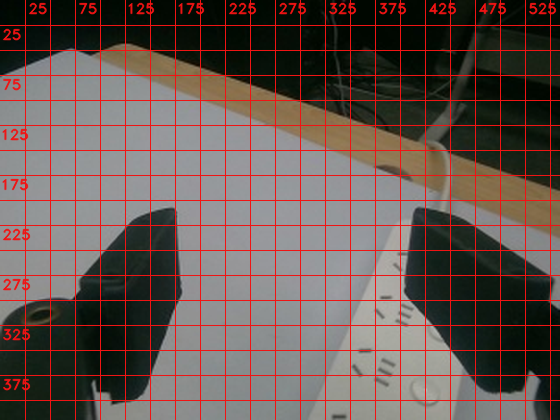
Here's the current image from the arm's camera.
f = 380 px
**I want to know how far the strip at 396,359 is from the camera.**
Approx. 8.8 inches.

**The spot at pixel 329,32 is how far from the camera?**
Approx. 72.4 inches.

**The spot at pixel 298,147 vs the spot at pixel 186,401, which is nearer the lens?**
The spot at pixel 186,401.

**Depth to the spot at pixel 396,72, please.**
Approx. 79.3 inches.

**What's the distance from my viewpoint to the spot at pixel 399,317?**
Approx. 9.6 inches.

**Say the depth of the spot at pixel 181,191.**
Approx. 14.5 inches.

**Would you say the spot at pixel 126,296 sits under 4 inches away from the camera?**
Yes.

